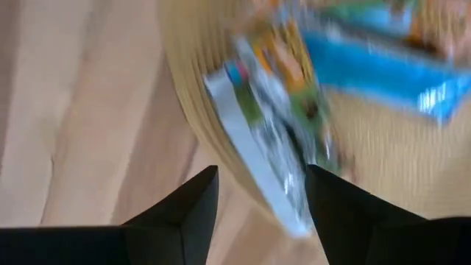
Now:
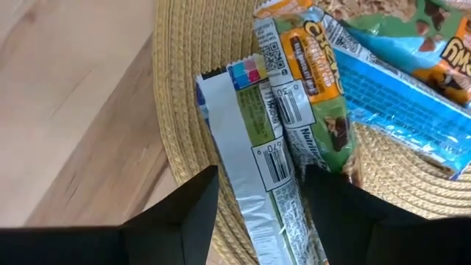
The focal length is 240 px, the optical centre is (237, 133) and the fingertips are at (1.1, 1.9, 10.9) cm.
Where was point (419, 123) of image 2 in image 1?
[395, 82]
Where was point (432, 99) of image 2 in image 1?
[404, 65]
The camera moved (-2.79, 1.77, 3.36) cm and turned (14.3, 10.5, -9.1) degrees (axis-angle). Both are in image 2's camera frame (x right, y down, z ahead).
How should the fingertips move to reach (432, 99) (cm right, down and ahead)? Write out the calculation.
Match in image 1: (404, 65)
Lens distortion: small
With the camera's turn undone = (404, 65) rotated by (-14.3, -10.5, 9.1) degrees = (345, 151)
Shift in x = 345 - 432 = -87 px
Pixels from centre = 345 - 237 = 108 px
Depth = (focal length × move right - pixels from centre × move ahead) / shift = (240 × (-2.79) - 108 × 3.36) / (-87) = (-669.6 - 362.88) / (-87) = -1032.48 / (-87) = 11.9 cm
Right of the camera = (x - centre x) × depth / focal length = (432 - 237) × 11.9 / 240 = 9.7 cm
Down from the camera = (y - centre y) × depth / focal length = (99 - 133) × 11.9 / 240 = -1.7 cm
Offset = (right, down, depth) - fingertips = (9.7, -1.7, 11.9) - (1.1, 1.9, 10.9) = (8.6, -3.6, 1.0) cm
Would closing now pinch that exact spot? no
